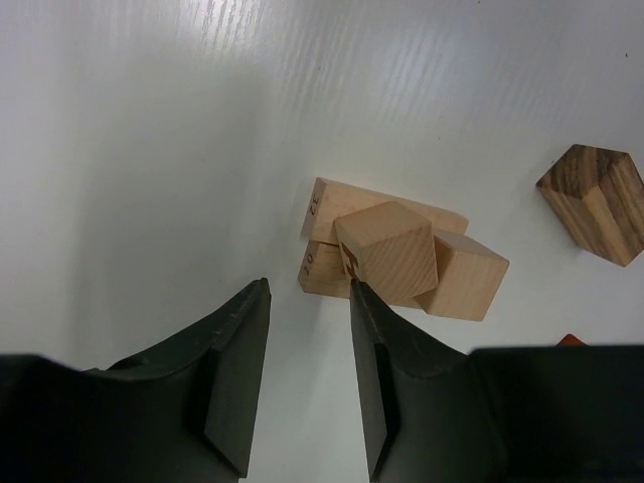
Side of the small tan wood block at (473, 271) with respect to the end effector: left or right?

right

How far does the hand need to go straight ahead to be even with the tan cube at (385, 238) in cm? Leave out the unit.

1.0

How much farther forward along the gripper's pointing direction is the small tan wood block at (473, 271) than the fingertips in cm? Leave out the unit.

1.1

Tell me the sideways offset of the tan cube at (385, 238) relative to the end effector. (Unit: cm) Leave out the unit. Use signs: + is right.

+2.8

